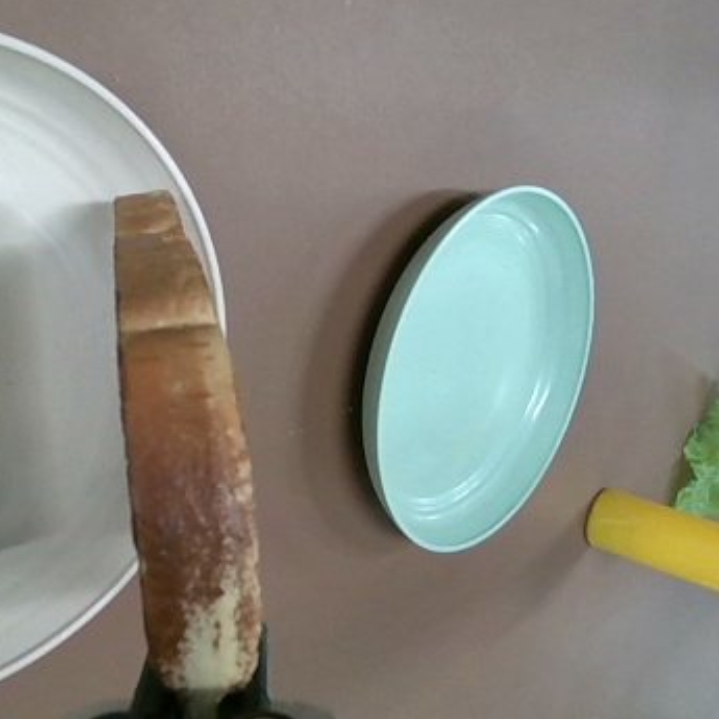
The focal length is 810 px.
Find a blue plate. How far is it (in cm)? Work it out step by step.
Location: (482, 344)
Endpoints: (418, 543), (536, 187)
Size in pixels = √((536 - 418)² + (543 - 187)²) = 375 px
Actual size ≈ 19.7 cm
Depth = focal length · actual size / size in pixels = 810 · 19.7 / 375 = 42.6 cm
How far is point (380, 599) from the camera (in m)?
0.458
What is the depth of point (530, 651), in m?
0.624
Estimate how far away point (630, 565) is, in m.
0.733
